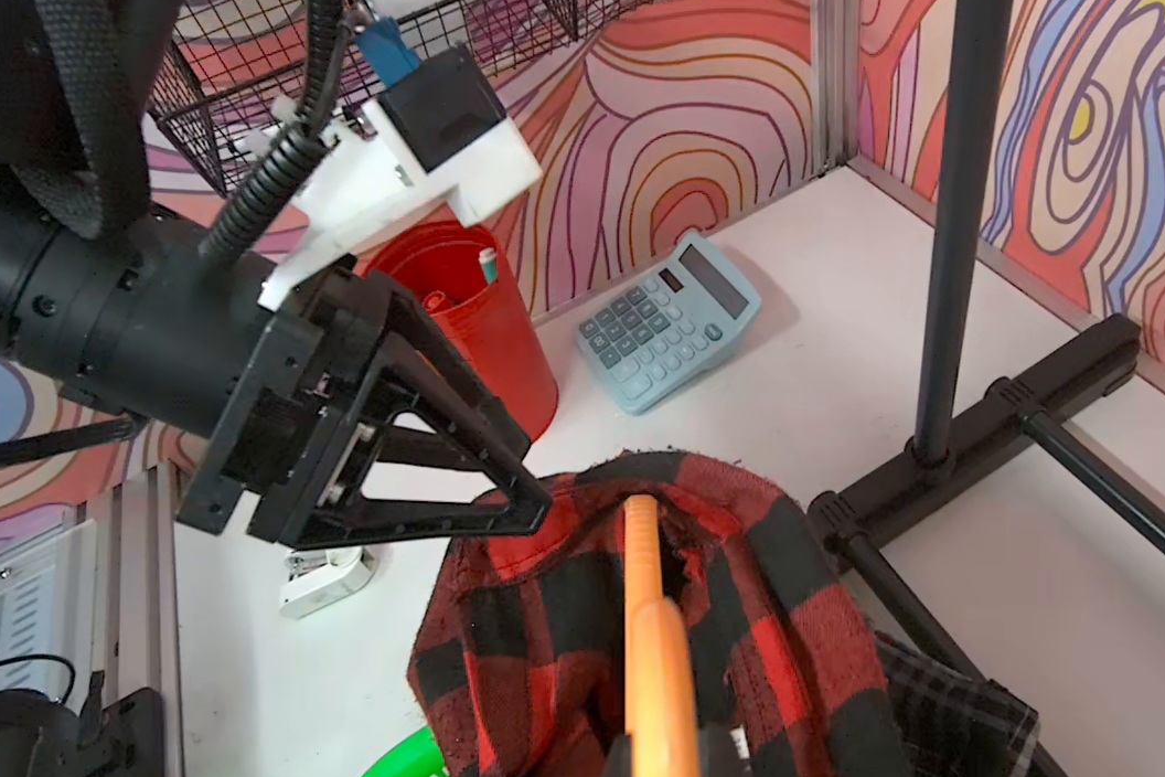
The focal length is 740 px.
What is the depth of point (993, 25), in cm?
30.4
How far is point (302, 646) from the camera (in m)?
0.522
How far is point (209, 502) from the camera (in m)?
0.210
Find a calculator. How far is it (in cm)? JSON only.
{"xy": [679, 314], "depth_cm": 65.2}
